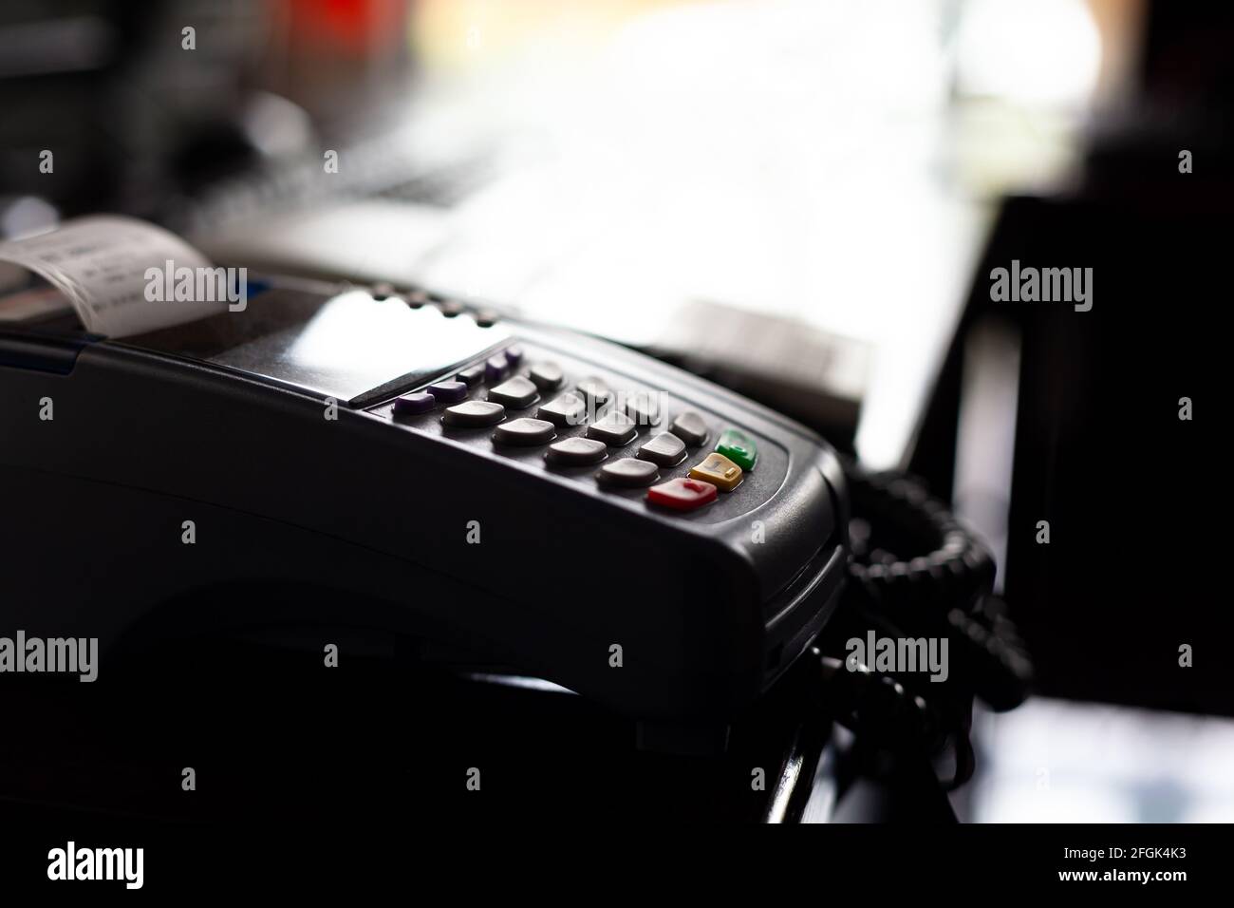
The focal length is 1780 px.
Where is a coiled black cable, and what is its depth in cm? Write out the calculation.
Location: (918, 602)
Opposite edges: (891, 473), (953, 782)
Span in the image = sqrt((953 - 891)**2 + (782 - 473)**2) = 315 px
Physical span ~ 9.0 cm
Distance = focal length * physical span / span in the image = 1780 * 9.0 / 315 = 50.9 cm
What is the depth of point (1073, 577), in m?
0.628
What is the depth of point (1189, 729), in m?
0.517
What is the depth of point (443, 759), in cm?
43.4
